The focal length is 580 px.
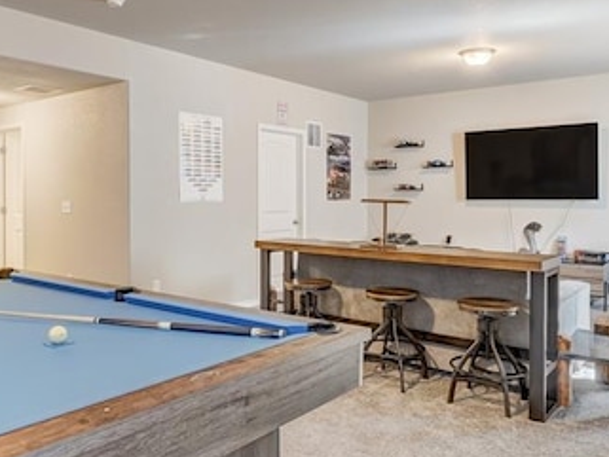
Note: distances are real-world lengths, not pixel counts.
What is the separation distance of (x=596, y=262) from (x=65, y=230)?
5.38 m

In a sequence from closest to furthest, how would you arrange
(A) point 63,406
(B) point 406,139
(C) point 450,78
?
1. (A) point 63,406
2. (C) point 450,78
3. (B) point 406,139

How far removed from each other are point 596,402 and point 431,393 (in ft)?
3.08

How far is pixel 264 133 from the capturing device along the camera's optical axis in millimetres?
6458

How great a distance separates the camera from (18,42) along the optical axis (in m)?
4.07

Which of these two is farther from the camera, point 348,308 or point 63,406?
point 348,308

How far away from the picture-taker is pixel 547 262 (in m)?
3.18

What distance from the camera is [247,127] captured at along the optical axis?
6.12 metres

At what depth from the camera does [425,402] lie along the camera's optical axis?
11.2ft

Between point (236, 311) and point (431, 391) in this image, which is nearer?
point (236, 311)

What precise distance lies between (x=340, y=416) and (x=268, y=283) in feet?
4.80

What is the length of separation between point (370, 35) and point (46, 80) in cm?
277

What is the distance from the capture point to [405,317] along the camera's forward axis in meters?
4.01

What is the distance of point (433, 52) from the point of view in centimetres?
529

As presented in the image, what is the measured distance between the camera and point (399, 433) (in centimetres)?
297

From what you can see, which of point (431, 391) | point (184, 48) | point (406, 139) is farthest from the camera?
point (406, 139)

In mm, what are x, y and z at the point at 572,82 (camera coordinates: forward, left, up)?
(6513, -2974, 1637)

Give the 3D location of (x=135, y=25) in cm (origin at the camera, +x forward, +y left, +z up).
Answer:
(441, 132, 158)

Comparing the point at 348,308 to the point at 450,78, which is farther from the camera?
the point at 450,78

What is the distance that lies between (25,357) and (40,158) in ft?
16.4

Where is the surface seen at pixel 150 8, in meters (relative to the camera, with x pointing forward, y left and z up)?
(3.99, 1.08, 1.55)

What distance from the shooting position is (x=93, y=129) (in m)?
5.26

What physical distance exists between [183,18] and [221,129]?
5.48 feet
